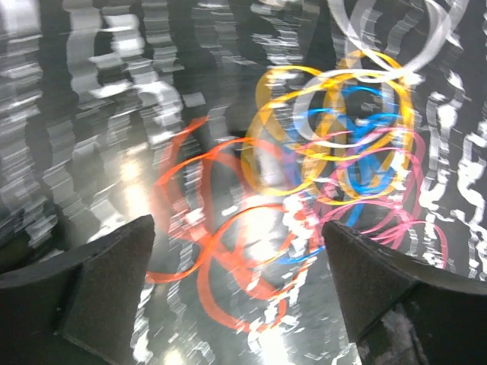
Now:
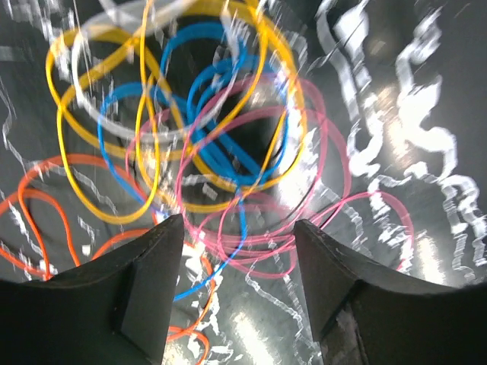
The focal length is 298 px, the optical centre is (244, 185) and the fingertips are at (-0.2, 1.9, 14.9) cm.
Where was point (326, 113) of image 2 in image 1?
[421, 162]
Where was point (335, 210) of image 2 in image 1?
[404, 228]
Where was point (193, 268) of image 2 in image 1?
[296, 246]
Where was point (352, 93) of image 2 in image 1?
[436, 154]
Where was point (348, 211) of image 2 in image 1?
[410, 230]
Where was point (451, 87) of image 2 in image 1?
out of view
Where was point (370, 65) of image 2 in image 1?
[451, 143]
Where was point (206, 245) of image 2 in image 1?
[315, 230]
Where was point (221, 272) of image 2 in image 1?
[317, 254]
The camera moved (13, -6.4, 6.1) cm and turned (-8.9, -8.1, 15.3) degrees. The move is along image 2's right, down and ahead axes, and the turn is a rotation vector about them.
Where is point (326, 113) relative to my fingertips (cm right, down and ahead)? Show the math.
Match in image 1: (421, 162)
Lens distortion: small
Without the rotation = (421, 162) rotated by (8.9, 8.1, -15.3) degrees = (471, 51)
Shift in x = 471 - 326 = 145 px
Pixels from centre = 471 - 244 = 227 px
Depth = (focal length * move right - pixels from centre * move ahead) / shift = (298 * 13 - 227 * 6.1) / 145 = (3874 - 1384.7) / 145 = 2489.3 / 145 = 17.2 cm
Right of the camera = (x - centre x) * depth / focal length = (326 - 244) * 17.2 / 298 = 4.7 cm
Down from the camera = (y - centre y) * depth / focal length = (113 - 185) * 17.2 / 298 = -4.2 cm
Offset = (right, down, depth) - fingertips = (4.7, -4.2, 17.2) - (-0.2, 1.9, 14.9) = (4.9, -6.1, 2.3) cm
Would the fingertips close on that exact spot? no
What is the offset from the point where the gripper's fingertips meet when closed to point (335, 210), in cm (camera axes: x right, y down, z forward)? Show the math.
Match in image 1: (404, 228)
Lens distortion: small
Without the rotation = (404, 228) rotated by (8.9, 8.1, -15.3) degrees = (463, 130)
Shift in x = 463 - 335 = 128 px
Pixels from centre = 463 - 244 = 219 px
Depth = (focal length * move right - pixels from centre * move ahead) / shift = (298 * 13 - 219 * 6.1) / 128 = (3874 - 1335.9) / 128 = 2538.1 / 128 = 19.8 cm
Right of the camera = (x - centre x) * depth / focal length = (335 - 244) * 19.8 / 298 = 6.0 cm
Down from the camera = (y - centre y) * depth / focal length = (210 - 185) * 19.8 / 298 = 1.7 cm
Offset = (right, down, depth) - fingertips = (6.0, 1.7, 19.8) - (-0.2, 1.9, 14.9) = (6.2, -0.2, 4.9) cm
Would the fingertips close on that exact spot? no
